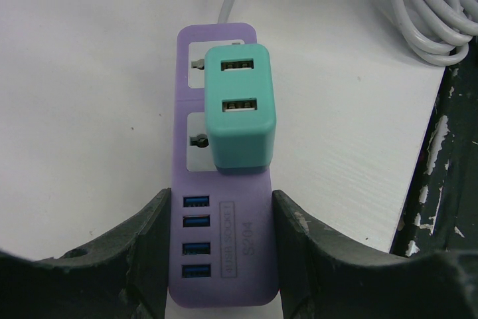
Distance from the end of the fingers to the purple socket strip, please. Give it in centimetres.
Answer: About 4.4 cm straight-line.
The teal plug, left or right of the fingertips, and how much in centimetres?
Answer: Probably 0.6 cm to the right.
